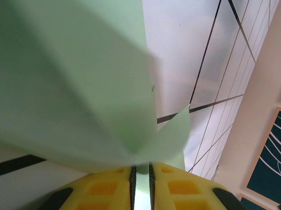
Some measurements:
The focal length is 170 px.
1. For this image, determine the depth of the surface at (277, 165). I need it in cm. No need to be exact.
58 centimetres, roughly.
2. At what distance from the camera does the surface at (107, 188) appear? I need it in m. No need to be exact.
0.07 metres.
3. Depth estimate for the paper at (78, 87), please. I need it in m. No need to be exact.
It's about 0.06 metres away.
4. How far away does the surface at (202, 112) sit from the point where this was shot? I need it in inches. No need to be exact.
8 inches from the camera.
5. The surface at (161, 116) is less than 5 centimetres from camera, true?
no
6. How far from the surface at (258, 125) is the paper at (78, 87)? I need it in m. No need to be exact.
Roughly 0.69 metres.
